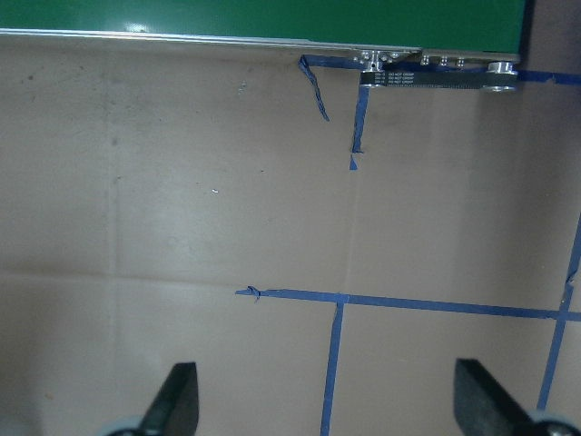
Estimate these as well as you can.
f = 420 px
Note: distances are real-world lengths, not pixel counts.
- Q: distance between pixel (558, 299) and pixel (300, 413)?
- 31.3 cm
- So how far away from us is pixel (390, 396) in this picture?
- 48.1 cm
- In the actual world, pixel (379, 354) is how far from pixel (495, 274)?
- 15.1 cm
- Can you tell how far pixel (379, 354) is from the camera?
- 47.1 cm
- camera to pixel (495, 274) distance pls
- 44.9 cm
